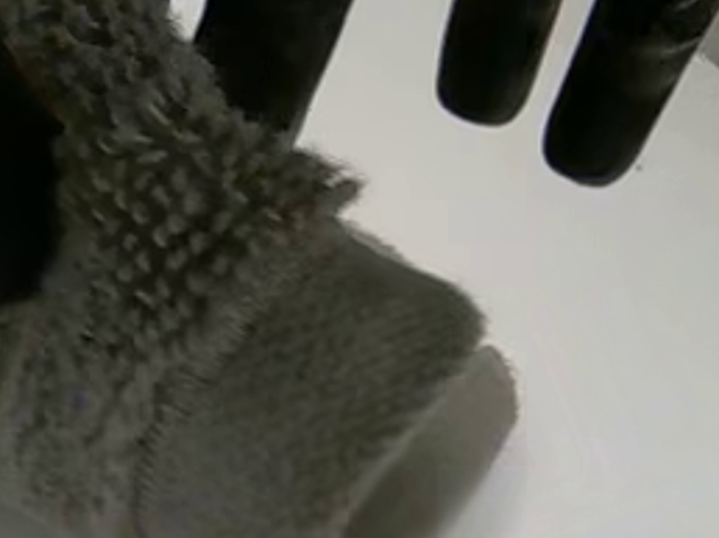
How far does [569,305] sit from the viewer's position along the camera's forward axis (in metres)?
0.394

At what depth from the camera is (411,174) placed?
394 millimetres

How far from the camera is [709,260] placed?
47.6cm

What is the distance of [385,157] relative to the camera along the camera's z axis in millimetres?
392

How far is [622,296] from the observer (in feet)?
1.374

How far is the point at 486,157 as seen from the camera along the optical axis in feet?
1.421

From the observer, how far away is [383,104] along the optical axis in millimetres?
417

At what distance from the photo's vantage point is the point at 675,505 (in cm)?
34.1

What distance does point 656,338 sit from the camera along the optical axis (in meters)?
0.410
